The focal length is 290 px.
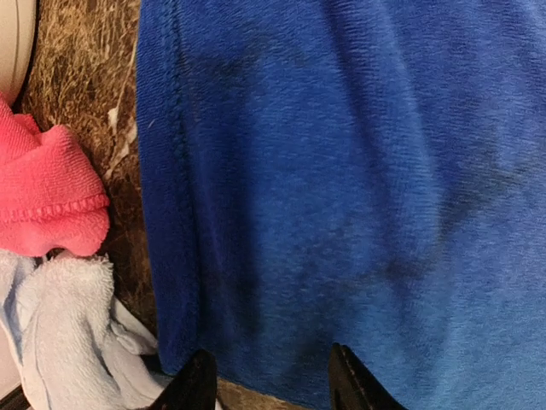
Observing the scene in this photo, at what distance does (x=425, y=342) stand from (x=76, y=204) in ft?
0.465

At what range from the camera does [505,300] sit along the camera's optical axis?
0.248 ft

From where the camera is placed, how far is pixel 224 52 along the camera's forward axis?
85mm

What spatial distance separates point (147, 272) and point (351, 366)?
0.325ft

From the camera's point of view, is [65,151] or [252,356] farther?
[252,356]

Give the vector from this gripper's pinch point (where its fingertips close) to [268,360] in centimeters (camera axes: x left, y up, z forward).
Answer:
(0.1, -1.3, 2.4)

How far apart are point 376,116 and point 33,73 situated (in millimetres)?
187

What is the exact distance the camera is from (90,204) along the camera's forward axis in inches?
4.07

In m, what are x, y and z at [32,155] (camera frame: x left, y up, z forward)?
(0.080, 0.017, 0.078)

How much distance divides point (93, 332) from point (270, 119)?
0.128 m

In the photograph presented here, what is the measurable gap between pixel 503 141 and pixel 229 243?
0.098 meters

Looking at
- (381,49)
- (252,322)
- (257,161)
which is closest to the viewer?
(381,49)

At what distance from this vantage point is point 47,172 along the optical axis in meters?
0.082

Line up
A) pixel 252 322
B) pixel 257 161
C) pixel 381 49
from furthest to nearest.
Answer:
1. pixel 252 322
2. pixel 257 161
3. pixel 381 49

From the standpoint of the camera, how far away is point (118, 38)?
10.0 centimetres

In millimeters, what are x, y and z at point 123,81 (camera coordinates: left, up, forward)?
(59, 52, 105)

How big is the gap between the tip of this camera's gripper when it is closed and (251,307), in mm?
24

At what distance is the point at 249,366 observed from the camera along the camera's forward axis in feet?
0.396

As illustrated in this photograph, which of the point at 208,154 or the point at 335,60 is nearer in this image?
the point at 335,60

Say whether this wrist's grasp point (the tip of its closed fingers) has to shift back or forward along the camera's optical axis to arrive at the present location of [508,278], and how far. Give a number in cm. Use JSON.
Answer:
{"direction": "back", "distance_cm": 1.9}

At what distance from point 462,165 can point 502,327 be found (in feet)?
0.215

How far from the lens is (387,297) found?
0.090 meters

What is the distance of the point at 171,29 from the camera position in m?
0.087

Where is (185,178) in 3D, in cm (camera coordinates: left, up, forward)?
(2.9, 1.0, 10.4)

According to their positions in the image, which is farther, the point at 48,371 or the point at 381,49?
the point at 48,371

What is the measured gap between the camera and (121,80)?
0.344ft

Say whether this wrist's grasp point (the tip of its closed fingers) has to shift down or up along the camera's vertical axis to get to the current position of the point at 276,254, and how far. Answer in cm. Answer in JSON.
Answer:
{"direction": "up", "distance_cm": 3.8}
